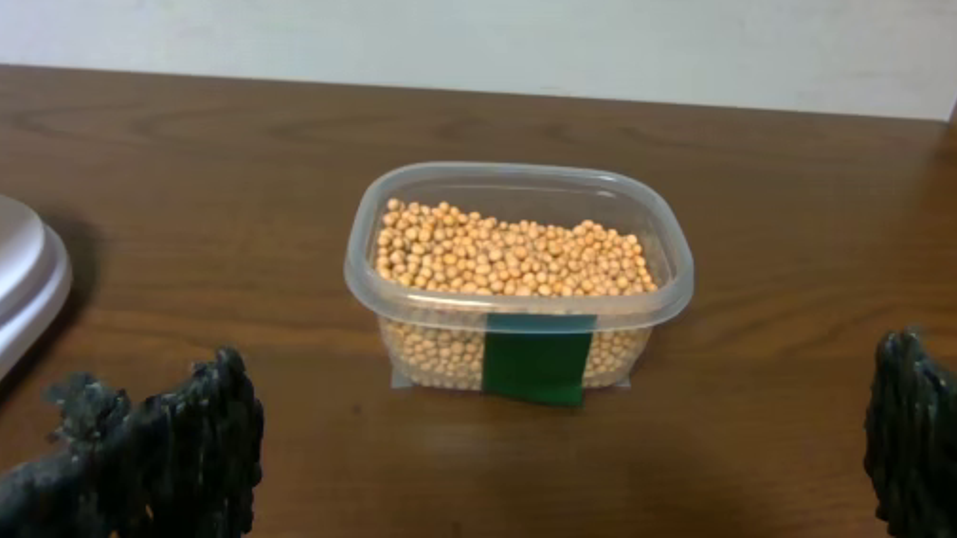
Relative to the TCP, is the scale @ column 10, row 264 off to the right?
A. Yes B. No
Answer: B
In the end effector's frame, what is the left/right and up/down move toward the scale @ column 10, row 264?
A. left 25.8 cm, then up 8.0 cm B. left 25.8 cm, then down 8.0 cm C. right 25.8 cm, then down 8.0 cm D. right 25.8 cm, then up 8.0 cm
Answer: B
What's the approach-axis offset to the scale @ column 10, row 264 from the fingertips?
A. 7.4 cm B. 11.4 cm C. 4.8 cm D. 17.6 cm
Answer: D
